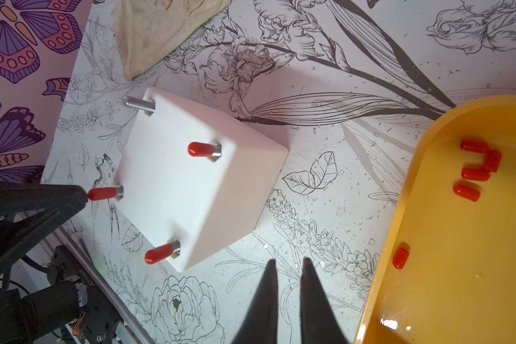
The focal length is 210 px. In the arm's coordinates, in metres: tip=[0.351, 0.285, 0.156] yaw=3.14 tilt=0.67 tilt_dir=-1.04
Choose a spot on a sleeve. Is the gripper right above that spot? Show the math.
Sleeve: at (101, 193)
Going straight down, the gripper lands at: (338, 215)
Error right in the image ≈ -0.177 m
Error up in the image ≈ 0.025 m
Image right, in the arm's axes = (cos(yaw), sin(yaw)) = (cos(3.14), sin(3.14)) = (-1.000, 0.002)
Image up, in the arm's axes = (-sin(yaw), cos(yaw)) = (-0.002, -1.000)
Move = error right × image right + error up × image up = -0.177 × (-1.000, 0.002) + 0.025 × (-0.002, -1.000) = (0.177, -0.025) m
Goal = tip + move = (0.351, 0.285) + (0.177, -0.025) = (0.528, 0.260) m
Length of the move = √(0.177² + (-0.025)²) = 0.179 m
Lined up (within 0.02 m)? 0.179 ≥ 0.02, so no
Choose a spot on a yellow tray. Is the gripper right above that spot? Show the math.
Yellow tray: at (413, 175)
Going straight down, the gripper lands at: (338, 215)
Error right in the image ≈ 0.062 m
Error up in the image ≈ 0.041 m
Image right, in the arm's axes = (cos(yaw), sin(yaw)) = (cos(3.14), sin(3.14)) = (-1.000, 0.002)
Image up, in the arm's axes = (-sin(yaw), cos(yaw)) = (-0.002, -1.000)
Move = error right × image right + error up × image up = 0.062 × (-1.000, 0.002) + 0.041 × (-0.002, -1.000) = (-0.062, -0.041) m
Goal = tip + move = (0.351, 0.285) + (-0.062, -0.041) = (0.289, 0.244) m
Length of the move = √((-0.062)² + (-0.041)²) = 0.074 m
Lined up (within 0.02 m)? 0.074 ≥ 0.02, so no
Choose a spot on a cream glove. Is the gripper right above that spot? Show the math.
Cream glove: at (167, 14)
Going straight down, the gripper lands at: (338, 215)
Error right in the image ≈ -0.255 m
Error up in the image ≈ 0.272 m
Image right, in the arm's axes = (cos(yaw), sin(yaw)) = (cos(3.14), sin(3.14)) = (-1.000, 0.002)
Image up, in the arm's axes = (-sin(yaw), cos(yaw)) = (-0.002, -1.000)
Move = error right × image right + error up × image up = -0.255 × (-1.000, 0.002) + 0.272 × (-0.002, -1.000) = (0.254, -0.273) m
Goal = tip + move = (0.351, 0.285) + (0.254, -0.273) = (0.605, 0.012) m
Length of the move = √(0.254² + (-0.273)²) = 0.373 m
Lined up (within 0.02 m)? 0.373 ≥ 0.02, so no
